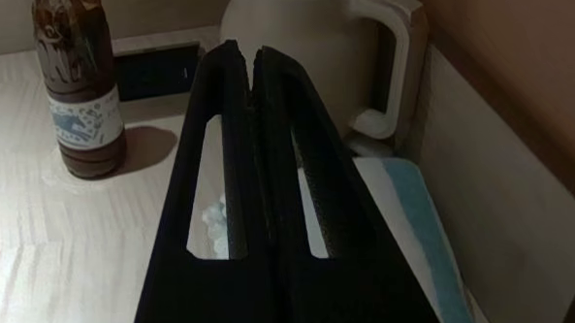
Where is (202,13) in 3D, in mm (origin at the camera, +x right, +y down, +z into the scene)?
(-110, -189, 777)

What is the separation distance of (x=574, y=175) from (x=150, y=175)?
363mm

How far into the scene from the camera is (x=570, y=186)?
38.0 centimetres

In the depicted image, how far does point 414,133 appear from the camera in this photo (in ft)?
1.78

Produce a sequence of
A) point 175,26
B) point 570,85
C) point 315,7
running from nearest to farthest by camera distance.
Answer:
point 570,85 → point 315,7 → point 175,26

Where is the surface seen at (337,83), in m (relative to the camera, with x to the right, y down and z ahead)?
(0.040, -0.064, 0.523)

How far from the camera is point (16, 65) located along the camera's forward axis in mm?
726

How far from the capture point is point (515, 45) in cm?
42.4

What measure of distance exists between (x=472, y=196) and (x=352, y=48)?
144mm

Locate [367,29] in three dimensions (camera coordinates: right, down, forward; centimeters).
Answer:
(6.2, -10.6, 50.7)

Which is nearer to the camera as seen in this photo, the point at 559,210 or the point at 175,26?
the point at 559,210

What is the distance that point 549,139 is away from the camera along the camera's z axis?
40.8cm

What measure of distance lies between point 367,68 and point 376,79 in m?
0.03

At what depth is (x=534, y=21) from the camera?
400mm

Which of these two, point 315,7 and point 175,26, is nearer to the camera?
point 315,7

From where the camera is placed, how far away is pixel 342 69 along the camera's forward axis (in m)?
0.52

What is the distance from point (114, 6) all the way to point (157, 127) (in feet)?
0.62

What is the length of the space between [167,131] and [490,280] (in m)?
0.33

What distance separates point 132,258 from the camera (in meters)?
0.52

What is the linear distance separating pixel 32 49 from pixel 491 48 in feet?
1.81

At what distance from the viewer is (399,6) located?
1.517 feet

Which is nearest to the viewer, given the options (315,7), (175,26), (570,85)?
(570,85)
